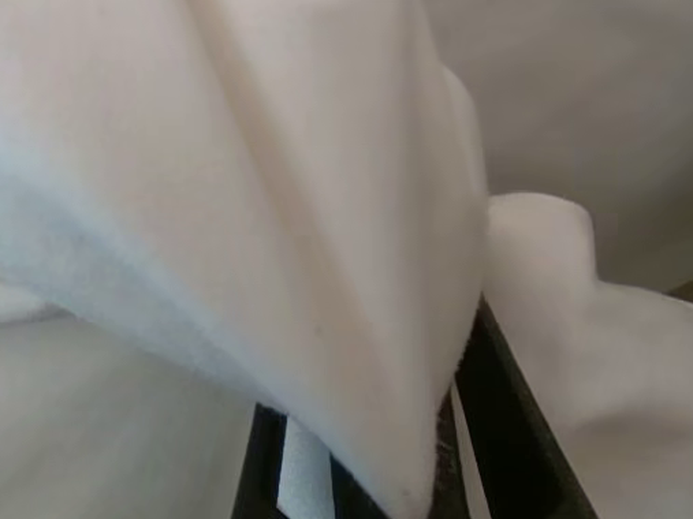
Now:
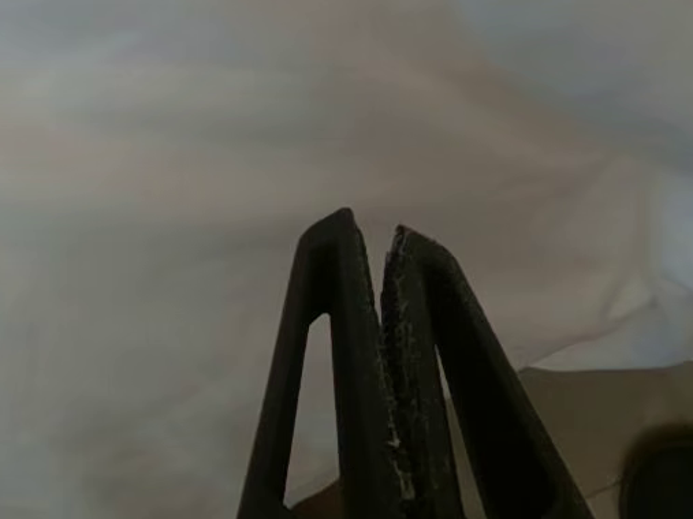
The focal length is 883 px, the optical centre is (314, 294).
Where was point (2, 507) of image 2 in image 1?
out of view
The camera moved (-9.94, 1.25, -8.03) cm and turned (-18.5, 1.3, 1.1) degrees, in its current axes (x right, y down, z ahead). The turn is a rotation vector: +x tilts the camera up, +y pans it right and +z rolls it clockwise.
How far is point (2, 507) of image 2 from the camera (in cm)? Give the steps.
In image 1: out of view, so can't triangulate
Estimated depth: about 26.4 cm
